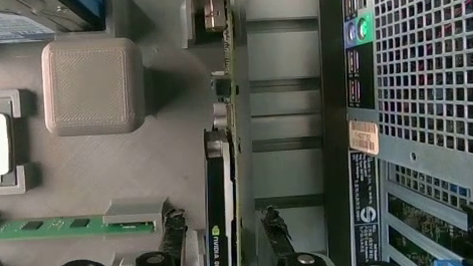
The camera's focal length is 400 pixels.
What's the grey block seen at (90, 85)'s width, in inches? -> 1.2 in.
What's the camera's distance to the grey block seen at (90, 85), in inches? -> 4.6 in.
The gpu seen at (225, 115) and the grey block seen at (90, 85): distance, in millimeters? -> 83 mm.
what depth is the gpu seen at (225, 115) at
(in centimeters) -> 18.7 cm.
